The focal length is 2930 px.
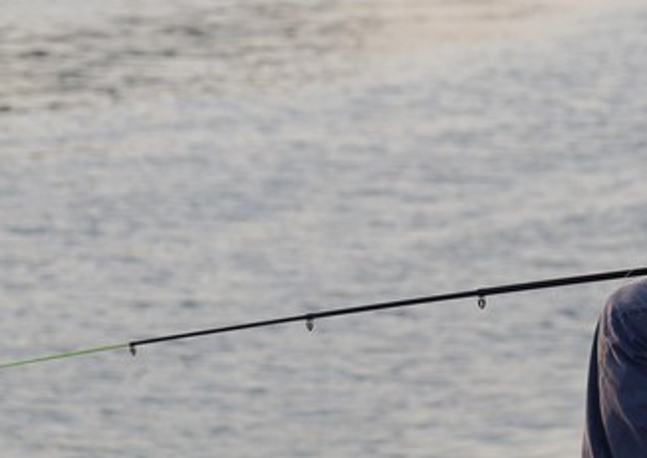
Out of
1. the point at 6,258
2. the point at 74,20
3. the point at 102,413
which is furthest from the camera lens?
the point at 74,20

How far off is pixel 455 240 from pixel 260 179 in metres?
3.05

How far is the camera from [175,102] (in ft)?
78.3

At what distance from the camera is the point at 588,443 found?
19.8 ft

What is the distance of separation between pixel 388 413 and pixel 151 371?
4.71ft

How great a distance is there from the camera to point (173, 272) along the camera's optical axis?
15.4 metres

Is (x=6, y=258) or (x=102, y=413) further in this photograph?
(x=6, y=258)

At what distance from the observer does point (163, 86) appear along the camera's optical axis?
2529cm

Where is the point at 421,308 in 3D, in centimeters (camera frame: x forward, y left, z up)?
(1422, -48, -39)

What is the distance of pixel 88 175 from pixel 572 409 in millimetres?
8101

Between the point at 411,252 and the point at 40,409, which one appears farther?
the point at 411,252

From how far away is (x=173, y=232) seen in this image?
16.8 meters

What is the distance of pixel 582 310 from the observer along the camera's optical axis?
1411 cm

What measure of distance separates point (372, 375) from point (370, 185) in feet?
20.2

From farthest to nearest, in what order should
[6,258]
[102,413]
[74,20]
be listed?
[74,20] > [6,258] > [102,413]

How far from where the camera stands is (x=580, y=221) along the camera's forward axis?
17.2 metres

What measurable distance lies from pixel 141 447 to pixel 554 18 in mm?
21412

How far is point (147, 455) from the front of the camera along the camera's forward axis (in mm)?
11141

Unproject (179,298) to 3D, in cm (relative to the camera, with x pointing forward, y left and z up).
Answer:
(1453, 71, -34)

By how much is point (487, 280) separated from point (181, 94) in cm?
989

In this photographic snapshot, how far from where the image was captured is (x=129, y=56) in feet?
92.2

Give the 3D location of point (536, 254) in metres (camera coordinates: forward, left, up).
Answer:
(15.84, -1.15, -0.14)
